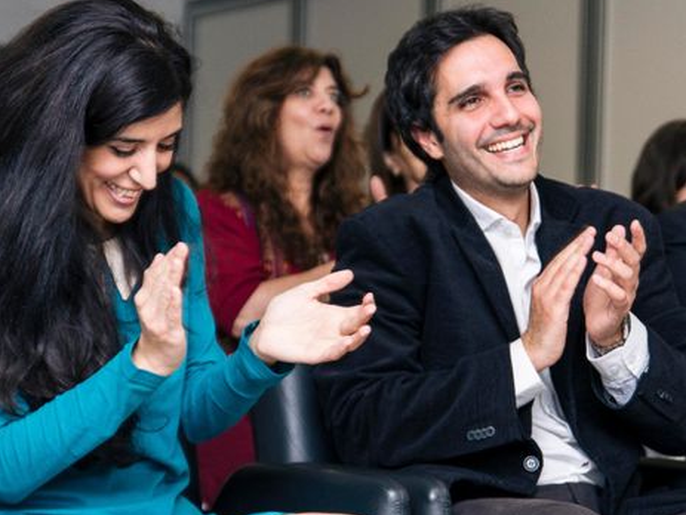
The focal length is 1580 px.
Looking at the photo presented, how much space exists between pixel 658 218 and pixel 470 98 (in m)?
0.54

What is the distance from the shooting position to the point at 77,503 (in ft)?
7.53

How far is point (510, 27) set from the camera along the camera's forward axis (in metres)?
2.98

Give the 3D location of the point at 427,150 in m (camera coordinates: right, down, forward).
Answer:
(0.16, -0.20, 2.99)

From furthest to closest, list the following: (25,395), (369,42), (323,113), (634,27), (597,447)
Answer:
(369,42) → (634,27) → (323,113) → (597,447) → (25,395)

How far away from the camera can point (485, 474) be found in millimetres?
2617

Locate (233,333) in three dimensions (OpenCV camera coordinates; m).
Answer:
(-0.29, 0.20, 4.18)

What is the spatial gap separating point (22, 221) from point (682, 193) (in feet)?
11.0

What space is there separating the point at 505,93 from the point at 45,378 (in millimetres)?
1086

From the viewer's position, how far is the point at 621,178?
6.92 meters

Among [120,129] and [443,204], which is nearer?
[120,129]

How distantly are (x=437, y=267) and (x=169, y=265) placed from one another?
718mm

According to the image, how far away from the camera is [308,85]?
14.8 feet

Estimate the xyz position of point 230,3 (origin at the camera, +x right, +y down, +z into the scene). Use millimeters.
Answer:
(-665, -1500, 9320)

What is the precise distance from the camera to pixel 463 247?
108 inches

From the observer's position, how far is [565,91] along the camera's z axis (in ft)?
23.4

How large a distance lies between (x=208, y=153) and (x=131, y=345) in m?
7.21

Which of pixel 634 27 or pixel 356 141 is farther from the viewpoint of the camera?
pixel 634 27

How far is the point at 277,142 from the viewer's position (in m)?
4.42

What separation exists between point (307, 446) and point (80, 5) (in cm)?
89

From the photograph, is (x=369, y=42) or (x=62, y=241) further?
(x=369, y=42)

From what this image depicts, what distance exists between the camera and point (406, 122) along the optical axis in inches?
118

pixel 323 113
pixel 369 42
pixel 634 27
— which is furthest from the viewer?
pixel 369 42
